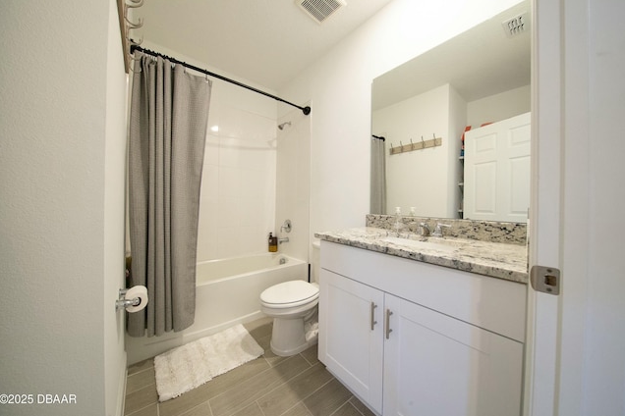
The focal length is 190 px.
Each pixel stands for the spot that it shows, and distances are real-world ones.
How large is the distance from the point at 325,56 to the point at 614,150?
203cm

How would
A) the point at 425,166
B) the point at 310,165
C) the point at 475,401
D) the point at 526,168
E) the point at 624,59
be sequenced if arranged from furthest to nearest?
the point at 310,165 → the point at 425,166 → the point at 526,168 → the point at 475,401 → the point at 624,59

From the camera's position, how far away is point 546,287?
0.42m

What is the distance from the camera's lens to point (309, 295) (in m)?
1.40

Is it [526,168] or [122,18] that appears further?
[526,168]

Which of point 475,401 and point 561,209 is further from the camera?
point 475,401

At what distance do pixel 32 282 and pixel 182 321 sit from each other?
4.00 ft

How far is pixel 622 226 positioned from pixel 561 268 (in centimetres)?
12

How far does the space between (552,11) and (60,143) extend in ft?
3.57

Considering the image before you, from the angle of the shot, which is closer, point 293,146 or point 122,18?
point 122,18

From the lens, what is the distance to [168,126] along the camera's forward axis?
4.44 ft

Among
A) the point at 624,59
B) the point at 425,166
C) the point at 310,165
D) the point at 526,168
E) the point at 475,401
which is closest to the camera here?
the point at 624,59

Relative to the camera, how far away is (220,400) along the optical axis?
1043mm

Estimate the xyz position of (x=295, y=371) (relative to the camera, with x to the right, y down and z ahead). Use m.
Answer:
(-0.11, 1.04, 1.23)

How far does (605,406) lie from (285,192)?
2245mm

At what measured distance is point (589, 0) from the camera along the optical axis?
1.25 ft

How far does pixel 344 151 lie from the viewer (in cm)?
169

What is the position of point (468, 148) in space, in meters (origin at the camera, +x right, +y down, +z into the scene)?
(0.89, -0.34, 1.11)

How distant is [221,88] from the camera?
6.81 ft

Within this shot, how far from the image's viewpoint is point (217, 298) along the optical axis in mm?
1606

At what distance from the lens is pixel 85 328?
458mm

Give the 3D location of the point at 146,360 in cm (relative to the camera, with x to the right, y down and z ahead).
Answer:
(-112, 103, 131)

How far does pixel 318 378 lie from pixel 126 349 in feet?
4.11
